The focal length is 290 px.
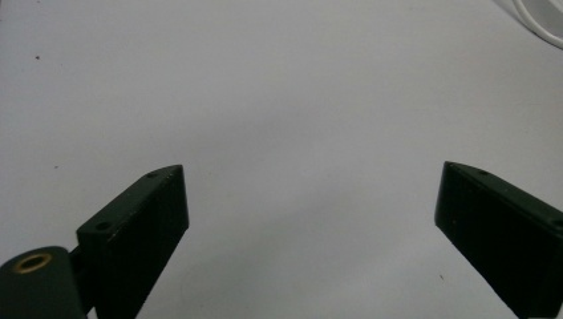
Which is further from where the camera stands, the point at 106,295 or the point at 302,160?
the point at 302,160

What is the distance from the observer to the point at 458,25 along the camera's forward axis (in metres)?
0.312

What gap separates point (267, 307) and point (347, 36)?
24.0cm

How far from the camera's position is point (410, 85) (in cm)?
23.8

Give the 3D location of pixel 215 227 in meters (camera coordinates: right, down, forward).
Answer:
(-0.034, 0.035, 0.149)

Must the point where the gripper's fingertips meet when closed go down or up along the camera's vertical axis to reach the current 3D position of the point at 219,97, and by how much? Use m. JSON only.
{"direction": "up", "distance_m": 0.051}

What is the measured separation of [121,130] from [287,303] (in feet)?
0.455

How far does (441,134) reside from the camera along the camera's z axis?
0.208 meters

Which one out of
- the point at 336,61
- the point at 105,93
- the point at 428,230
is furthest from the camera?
the point at 336,61

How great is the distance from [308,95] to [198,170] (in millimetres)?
100

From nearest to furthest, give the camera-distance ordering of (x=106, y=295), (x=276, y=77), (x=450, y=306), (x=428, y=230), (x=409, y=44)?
(x=106, y=295) < (x=450, y=306) < (x=428, y=230) < (x=276, y=77) < (x=409, y=44)

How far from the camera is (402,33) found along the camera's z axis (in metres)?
0.287

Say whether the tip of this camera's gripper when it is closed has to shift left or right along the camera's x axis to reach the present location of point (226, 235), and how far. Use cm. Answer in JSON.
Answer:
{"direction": "left", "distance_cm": 3.8}

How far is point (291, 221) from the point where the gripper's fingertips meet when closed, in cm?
5.0

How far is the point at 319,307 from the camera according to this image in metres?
0.133

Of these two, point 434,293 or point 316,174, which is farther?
point 316,174

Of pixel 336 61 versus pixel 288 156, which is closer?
pixel 288 156

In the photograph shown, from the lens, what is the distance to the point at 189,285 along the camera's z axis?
0.433 ft

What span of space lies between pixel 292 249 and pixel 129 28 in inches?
8.72

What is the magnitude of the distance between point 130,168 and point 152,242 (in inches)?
3.98

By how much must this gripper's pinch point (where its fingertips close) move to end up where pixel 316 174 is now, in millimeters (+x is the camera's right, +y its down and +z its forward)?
(12, 2, 62)

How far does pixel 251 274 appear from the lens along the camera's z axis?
0.138 meters

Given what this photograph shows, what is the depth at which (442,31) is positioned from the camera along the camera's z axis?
0.986ft

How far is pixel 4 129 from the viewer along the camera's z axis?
0.549 feet

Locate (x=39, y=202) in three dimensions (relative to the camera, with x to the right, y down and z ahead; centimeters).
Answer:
(-12.3, 2.2, 14.5)

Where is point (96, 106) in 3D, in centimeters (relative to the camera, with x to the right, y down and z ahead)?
(-12.0, -3.4, 18.5)

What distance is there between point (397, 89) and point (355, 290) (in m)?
0.163
